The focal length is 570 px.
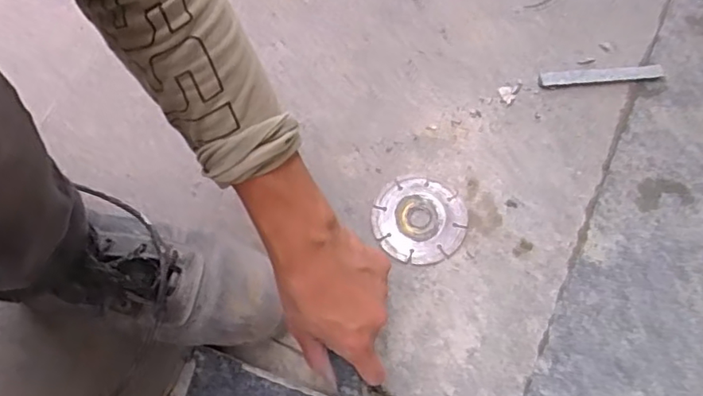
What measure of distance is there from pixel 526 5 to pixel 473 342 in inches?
16.07

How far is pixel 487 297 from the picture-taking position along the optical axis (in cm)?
58.4

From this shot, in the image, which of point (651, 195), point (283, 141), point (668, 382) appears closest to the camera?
point (283, 141)

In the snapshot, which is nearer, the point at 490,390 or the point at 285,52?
the point at 490,390

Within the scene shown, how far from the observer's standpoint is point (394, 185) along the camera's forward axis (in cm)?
62.6

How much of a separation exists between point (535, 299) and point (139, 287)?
1.247 feet

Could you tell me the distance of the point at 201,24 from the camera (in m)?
0.344

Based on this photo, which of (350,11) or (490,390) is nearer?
(490,390)

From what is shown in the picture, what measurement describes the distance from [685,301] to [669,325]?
0.101 ft

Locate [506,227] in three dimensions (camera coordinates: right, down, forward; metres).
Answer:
(0.163, 0.032, 0.606)

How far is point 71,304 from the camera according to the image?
481mm

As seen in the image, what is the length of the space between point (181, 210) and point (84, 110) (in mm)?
173

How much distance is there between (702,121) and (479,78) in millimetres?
250

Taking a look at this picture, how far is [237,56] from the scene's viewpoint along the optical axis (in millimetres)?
364

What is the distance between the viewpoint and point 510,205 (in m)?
0.614

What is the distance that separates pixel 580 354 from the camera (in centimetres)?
56.4

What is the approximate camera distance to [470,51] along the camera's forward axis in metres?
0.683

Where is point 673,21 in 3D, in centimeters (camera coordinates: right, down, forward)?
(38.2, -20.9, 67.9)

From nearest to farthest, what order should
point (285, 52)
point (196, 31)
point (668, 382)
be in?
point (196, 31) < point (668, 382) < point (285, 52)

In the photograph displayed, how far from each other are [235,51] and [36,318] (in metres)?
0.396

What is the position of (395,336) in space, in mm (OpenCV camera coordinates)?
(44, 138, 571)

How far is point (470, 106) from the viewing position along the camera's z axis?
0.656 m

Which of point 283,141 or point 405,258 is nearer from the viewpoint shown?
point 283,141
